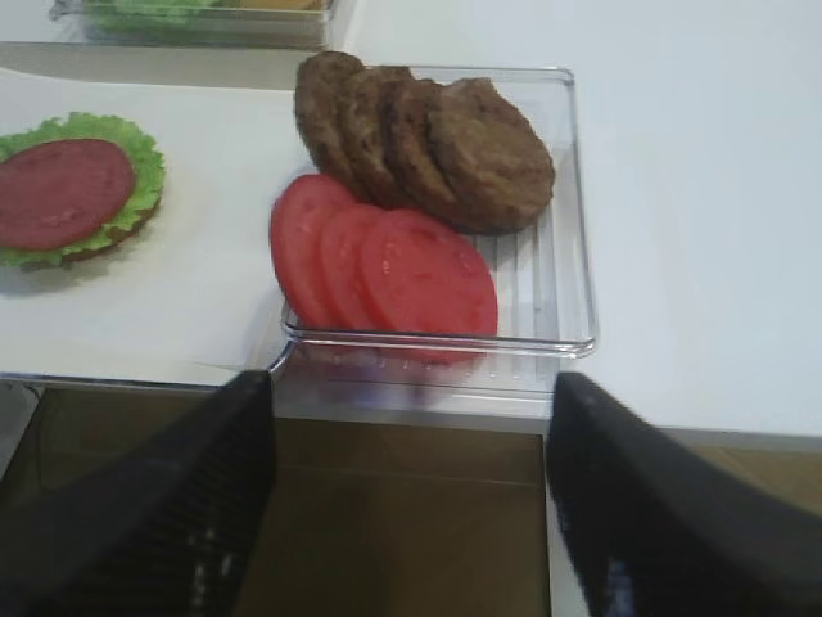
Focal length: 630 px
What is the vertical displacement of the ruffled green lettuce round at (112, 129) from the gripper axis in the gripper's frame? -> 2 centimetres up
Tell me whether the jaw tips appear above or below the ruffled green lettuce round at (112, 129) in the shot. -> below
